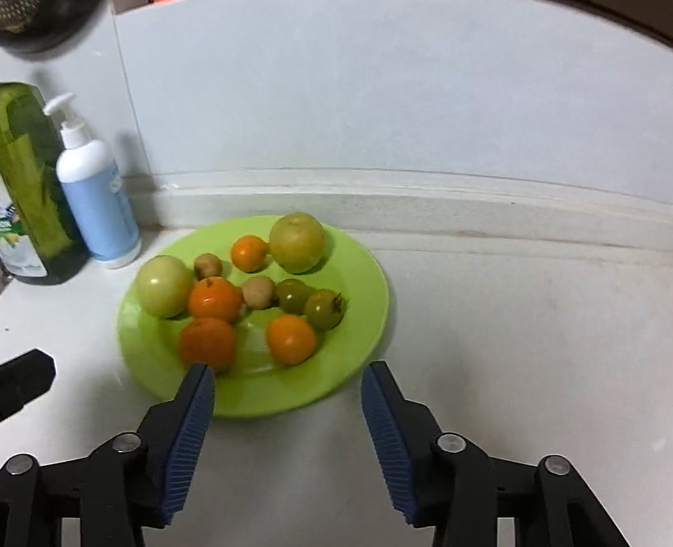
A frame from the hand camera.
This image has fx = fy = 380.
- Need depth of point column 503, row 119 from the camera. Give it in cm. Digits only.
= 31.6
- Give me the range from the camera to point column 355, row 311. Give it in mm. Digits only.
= 288
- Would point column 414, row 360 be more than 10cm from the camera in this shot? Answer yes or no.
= Yes
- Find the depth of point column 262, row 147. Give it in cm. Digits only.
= 35.5
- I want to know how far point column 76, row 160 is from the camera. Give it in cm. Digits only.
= 27.0
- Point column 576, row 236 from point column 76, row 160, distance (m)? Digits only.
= 0.520
